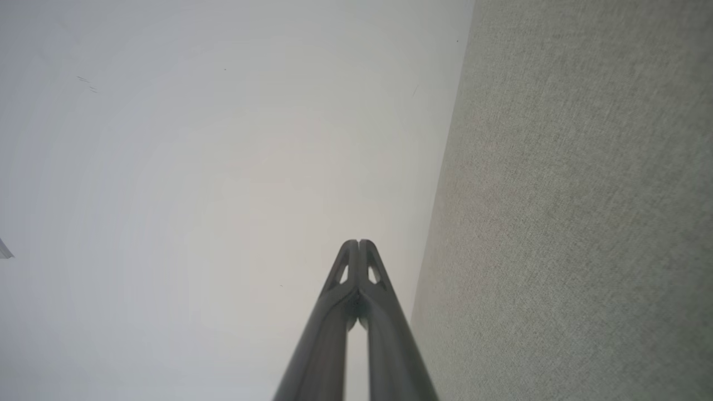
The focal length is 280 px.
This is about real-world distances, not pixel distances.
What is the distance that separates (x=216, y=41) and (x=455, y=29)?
1.278ft

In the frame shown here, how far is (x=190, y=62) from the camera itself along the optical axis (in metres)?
0.447

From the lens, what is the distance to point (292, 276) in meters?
0.607

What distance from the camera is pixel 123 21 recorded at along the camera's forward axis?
42.1 cm

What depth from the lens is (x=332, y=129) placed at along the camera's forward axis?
1.633ft

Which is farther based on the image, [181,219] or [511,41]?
[181,219]

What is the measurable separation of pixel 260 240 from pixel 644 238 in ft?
1.839

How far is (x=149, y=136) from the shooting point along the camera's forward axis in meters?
0.487

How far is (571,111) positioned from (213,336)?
30.90 inches

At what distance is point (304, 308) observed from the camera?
64.1cm

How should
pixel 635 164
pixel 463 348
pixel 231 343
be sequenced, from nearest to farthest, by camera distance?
pixel 635 164
pixel 463 348
pixel 231 343

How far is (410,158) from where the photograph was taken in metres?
0.525

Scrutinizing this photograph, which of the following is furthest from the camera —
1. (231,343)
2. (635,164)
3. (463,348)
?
(231,343)

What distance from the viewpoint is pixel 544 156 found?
0.578 feet

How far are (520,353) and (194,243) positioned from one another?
1.912 ft

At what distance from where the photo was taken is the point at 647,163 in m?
0.114

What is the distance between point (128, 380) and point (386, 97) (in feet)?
3.088

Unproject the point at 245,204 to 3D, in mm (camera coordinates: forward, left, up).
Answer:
(541, 214, -8)

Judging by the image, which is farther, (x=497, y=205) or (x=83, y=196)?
(x=83, y=196)

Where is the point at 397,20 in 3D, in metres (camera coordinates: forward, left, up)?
(0.443, -0.070, 0.291)

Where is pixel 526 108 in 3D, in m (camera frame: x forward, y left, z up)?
(0.197, -0.123, 0.066)

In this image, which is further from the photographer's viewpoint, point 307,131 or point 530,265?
point 307,131

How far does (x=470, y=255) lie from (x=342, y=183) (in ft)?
0.998
